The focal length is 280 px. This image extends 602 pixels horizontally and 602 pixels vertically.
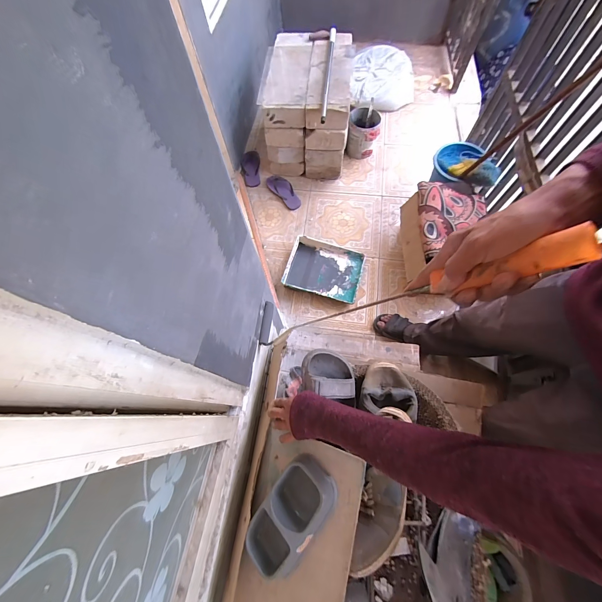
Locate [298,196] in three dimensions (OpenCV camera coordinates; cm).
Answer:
(-1.5, -59.3, 160.0)

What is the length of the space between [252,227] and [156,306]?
1.31 metres

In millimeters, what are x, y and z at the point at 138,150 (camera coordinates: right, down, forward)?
(-119, -111, 208)

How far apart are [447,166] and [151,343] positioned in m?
1.55

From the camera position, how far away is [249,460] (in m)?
0.70

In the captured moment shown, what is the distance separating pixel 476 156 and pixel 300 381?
1.40 m

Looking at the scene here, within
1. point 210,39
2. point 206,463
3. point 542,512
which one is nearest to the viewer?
point 542,512

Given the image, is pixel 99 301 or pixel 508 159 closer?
pixel 99 301

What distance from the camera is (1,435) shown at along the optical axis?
0.485 ft

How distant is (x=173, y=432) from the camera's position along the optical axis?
1.052 feet

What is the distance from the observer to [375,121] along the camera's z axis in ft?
5.17

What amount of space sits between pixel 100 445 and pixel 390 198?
1.66 m

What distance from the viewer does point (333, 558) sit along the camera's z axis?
0.48 metres

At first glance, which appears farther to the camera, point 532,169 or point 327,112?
point 327,112

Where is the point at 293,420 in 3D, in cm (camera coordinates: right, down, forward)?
(-1.4, 22.4, 53.1)

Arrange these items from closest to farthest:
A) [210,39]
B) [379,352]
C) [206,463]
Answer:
1. [206,463]
2. [379,352]
3. [210,39]

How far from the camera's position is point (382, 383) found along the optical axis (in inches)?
24.86

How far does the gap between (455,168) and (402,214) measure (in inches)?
12.43

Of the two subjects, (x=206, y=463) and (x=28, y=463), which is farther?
(x=206, y=463)

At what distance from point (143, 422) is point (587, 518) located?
1.134 feet

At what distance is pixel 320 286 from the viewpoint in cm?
135.6

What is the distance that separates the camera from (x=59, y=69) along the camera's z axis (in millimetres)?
144

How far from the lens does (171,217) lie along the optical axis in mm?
260
